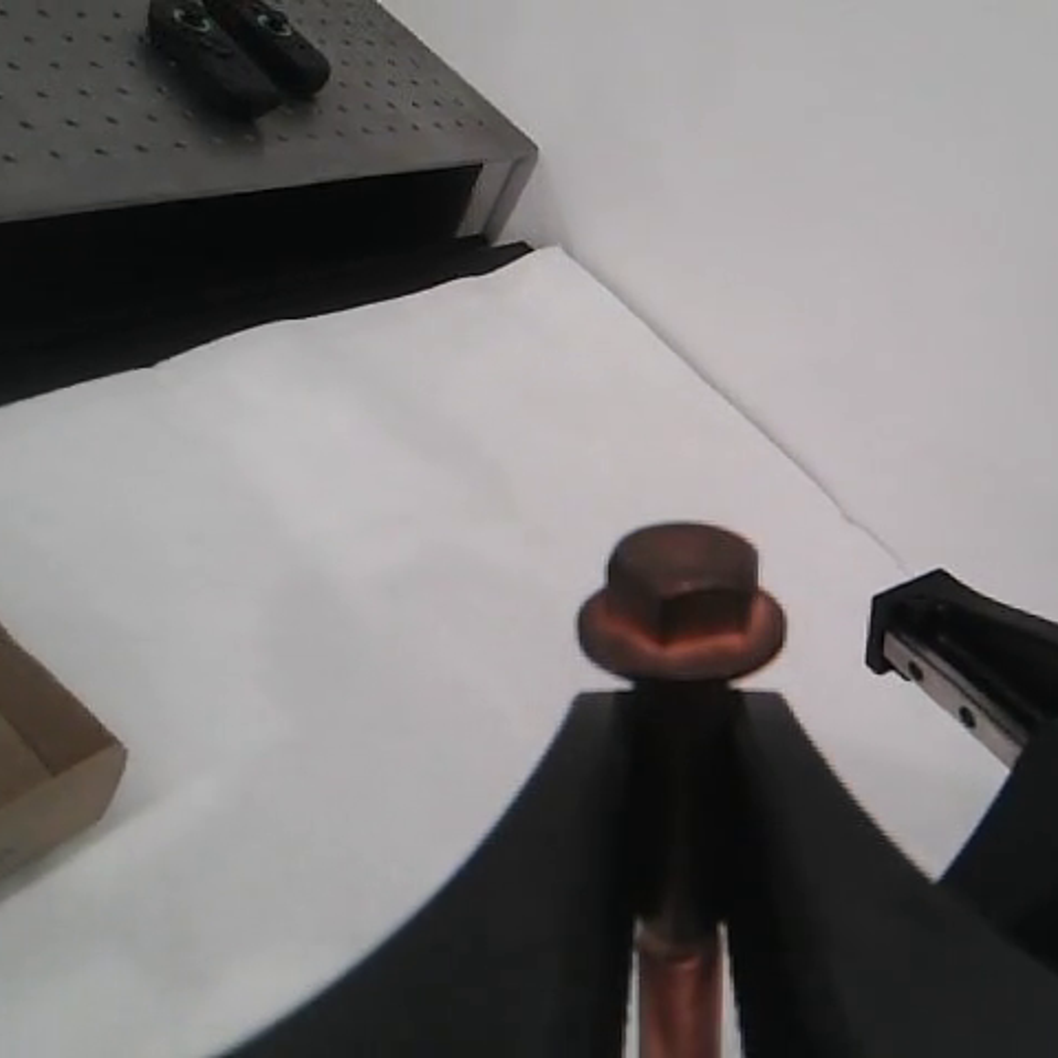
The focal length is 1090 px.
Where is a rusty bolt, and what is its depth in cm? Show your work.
Pixel: (679, 611)
Opposite edges: (682, 523), (682, 679)
Size in pixels = 679 − 523 = 156 px
Actual size ≈ 1.5 cm
Distance from the camera = focal length × actual size / size in pixels = 1090 × 1.5 / 156 = 10.5 cm
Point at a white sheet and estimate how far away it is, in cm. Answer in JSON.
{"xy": [274, 545], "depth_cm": 53.7}
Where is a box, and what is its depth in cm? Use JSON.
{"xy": [38, 761], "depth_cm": 40.5}
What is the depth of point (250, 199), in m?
0.64
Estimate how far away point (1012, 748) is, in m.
0.21
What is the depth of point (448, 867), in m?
0.47
